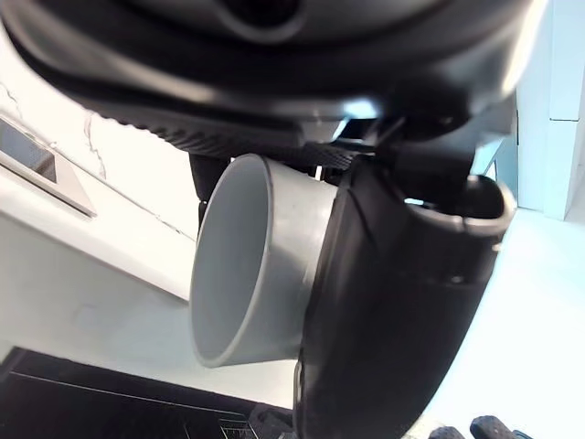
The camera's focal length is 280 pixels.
Point (487, 119) is at a depth of 5 cm.
Point (217, 347) is at a depth of 10 cm.
Point (318, 146) is at a depth of 8 cm.
Point (235, 328) is at a depth of 11 cm.
Point (286, 240) is at a depth of 8 cm.
Point (454, 283) is at a depth of 5 cm.
Straight-line distance, point (487, 119) to point (217, 347): 11 cm.
